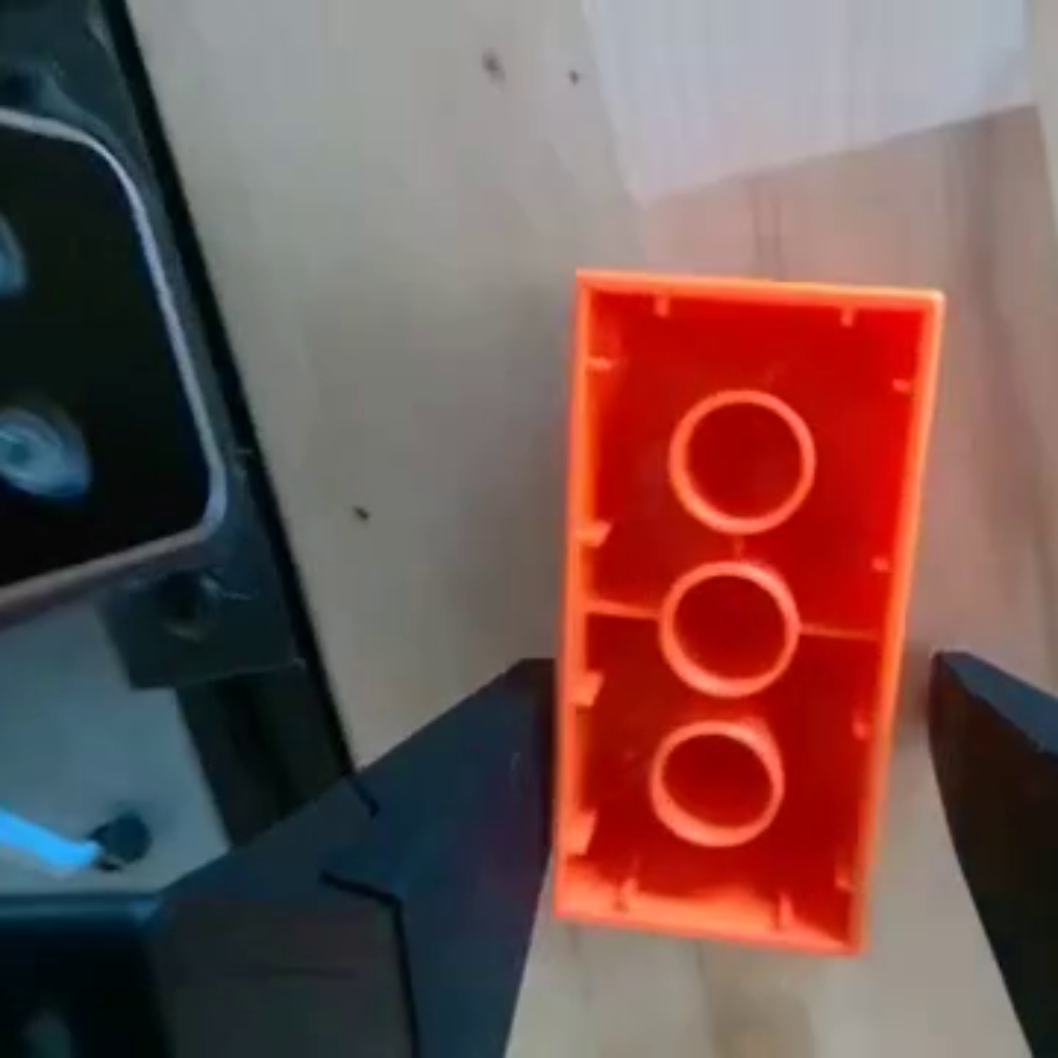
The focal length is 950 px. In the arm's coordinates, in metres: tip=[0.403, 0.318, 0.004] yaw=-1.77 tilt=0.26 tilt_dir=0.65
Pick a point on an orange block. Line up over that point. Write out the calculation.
Orange block: pixel (753, 383)
Where the gripper would land: (755, 694)
Error right in the image ≈ 0.001 m
Error up in the image ≈ 0.036 m
Image right, in the arm's axes = (cos(yaw), sin(yaw)) = (cos(-1.77), sin(-1.77)) = (-0.198, -0.980)
Image up, in the arm's axes = (-sin(yaw), cos(yaw)) = (0.980, -0.198)
Move = error right × image right + error up × image up = 0.001 × (-0.198, -0.980) + 0.036 × (0.980, -0.198) = (0.035, -0.008) m
Goal = tip + move = (0.403, 0.318) + (0.035, -0.008) = (0.438, 0.310) m
Distance to move = √(0.035² + (-0.008)²) = 0.036 m
Lined up before moving (within 0.02 m)? 0.036 ≥ 0.02, so no
